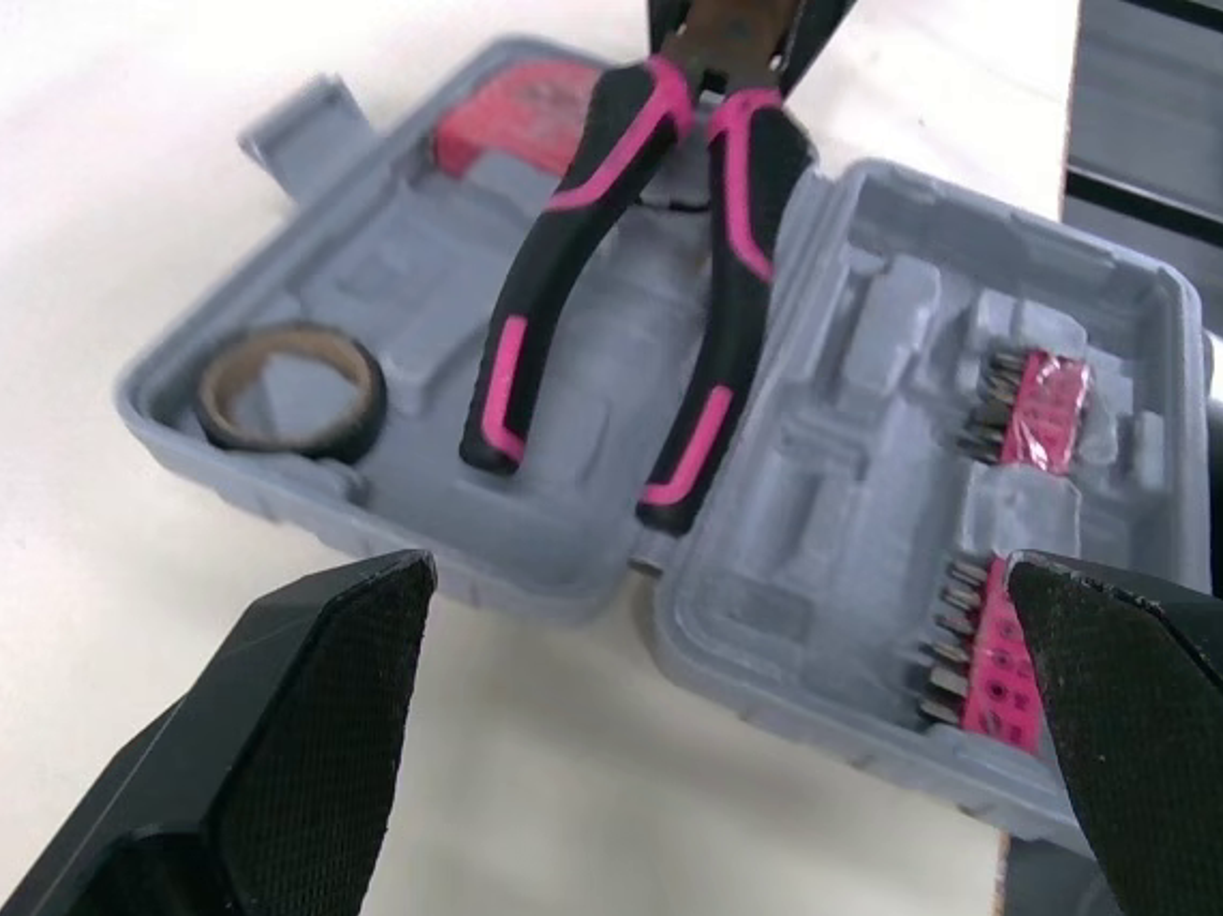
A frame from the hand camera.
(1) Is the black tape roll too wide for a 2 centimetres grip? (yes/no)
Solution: yes
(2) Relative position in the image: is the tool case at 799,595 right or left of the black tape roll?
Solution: right
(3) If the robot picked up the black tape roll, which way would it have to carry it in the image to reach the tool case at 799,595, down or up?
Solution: down
